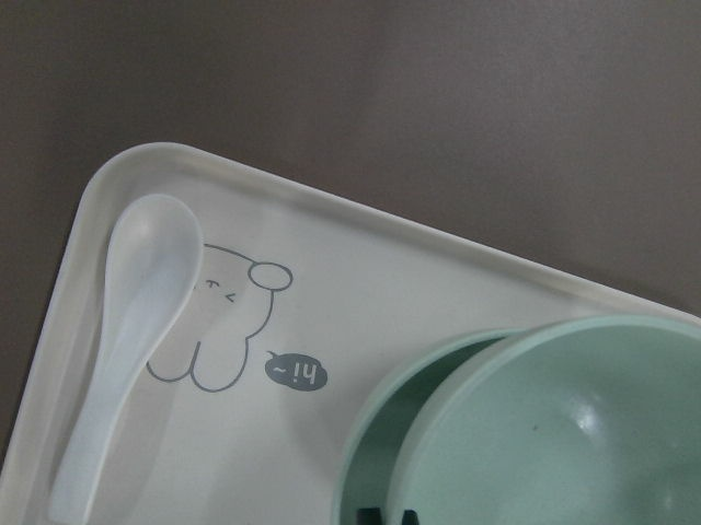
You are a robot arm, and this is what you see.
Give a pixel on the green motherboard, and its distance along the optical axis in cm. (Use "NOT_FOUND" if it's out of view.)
NOT_FOUND
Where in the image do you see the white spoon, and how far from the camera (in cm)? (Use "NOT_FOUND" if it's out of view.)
[128, 328], 20.7 cm
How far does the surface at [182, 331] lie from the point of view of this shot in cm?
22.1 cm
